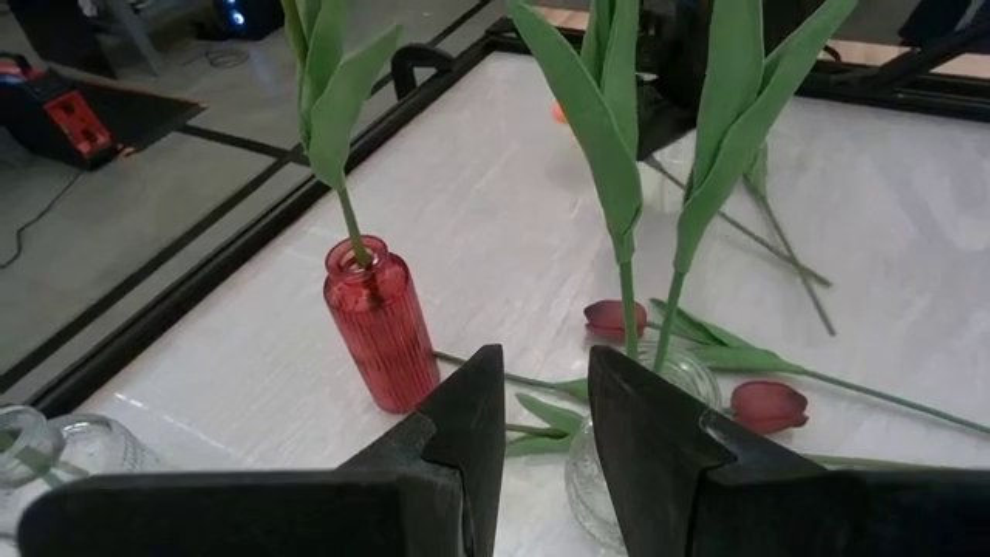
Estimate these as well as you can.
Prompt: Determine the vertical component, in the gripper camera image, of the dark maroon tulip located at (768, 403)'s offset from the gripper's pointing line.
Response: 4.8 inches down.

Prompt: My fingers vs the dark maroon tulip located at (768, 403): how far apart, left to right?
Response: 6.2 inches to the right.

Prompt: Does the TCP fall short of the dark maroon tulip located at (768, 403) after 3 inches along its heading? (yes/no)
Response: Yes.

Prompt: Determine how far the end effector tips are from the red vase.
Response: 7.5 inches.

